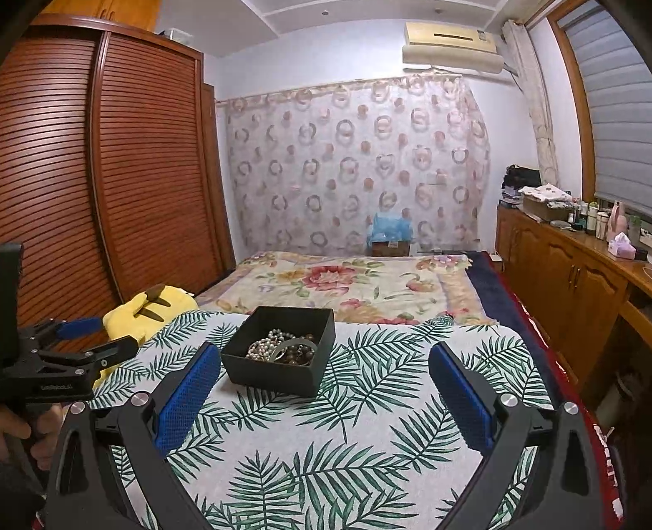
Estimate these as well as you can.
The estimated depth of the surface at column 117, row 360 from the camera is 13.5 centimeters.
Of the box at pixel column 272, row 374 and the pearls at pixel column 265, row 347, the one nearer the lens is the box.
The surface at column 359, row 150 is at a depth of 196.0 centimeters.
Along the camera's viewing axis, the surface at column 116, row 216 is 72.9 centimeters out.
